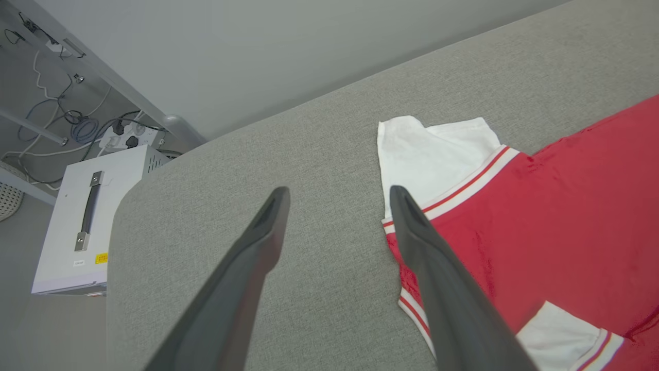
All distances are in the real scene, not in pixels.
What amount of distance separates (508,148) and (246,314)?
1.000ft

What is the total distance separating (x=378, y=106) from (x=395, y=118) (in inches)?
1.78

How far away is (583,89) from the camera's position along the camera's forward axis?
0.299 meters

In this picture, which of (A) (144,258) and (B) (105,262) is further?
(B) (105,262)

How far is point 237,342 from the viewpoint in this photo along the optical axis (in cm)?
6.0

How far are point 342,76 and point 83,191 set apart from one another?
0.718 m

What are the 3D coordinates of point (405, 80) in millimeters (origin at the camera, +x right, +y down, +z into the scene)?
(109, -137, 362)

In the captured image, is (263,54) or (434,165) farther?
(263,54)

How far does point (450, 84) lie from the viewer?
1.107ft

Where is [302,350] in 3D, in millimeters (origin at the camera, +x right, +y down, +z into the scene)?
(-26, 163, 231)

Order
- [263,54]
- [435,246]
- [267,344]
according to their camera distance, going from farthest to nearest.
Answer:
[263,54]
[267,344]
[435,246]

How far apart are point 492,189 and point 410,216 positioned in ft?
0.735

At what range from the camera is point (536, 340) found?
0.201 m

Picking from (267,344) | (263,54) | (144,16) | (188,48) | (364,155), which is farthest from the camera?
(263,54)

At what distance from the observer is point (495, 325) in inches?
2.07

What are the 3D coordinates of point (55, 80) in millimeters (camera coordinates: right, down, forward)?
(-1391, -484, 1194)

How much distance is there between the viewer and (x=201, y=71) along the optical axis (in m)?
0.495

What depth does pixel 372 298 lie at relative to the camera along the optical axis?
9.39 inches

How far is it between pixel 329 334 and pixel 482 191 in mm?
209

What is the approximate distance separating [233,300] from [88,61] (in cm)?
57.3

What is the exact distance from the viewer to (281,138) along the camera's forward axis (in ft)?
1.135

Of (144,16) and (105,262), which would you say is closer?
(144,16)

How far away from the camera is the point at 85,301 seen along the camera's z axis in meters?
0.716
